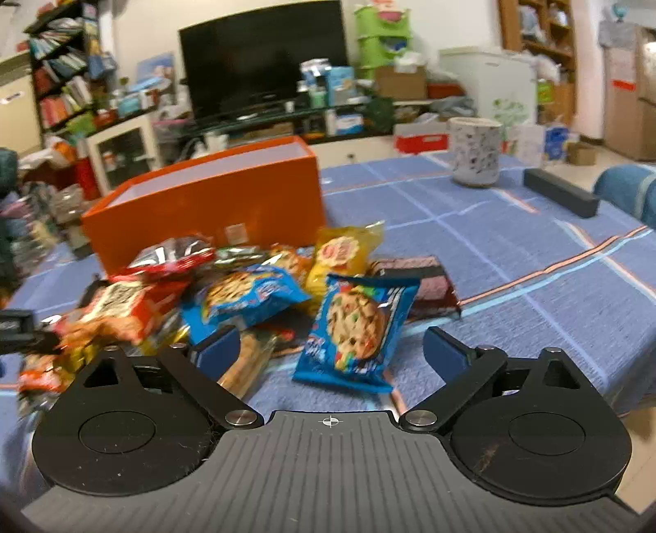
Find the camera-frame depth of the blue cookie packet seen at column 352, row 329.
190 mm

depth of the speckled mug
426 mm

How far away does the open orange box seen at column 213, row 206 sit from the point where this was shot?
300 mm

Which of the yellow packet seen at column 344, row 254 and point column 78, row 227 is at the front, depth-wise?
the yellow packet seen at column 344, row 254

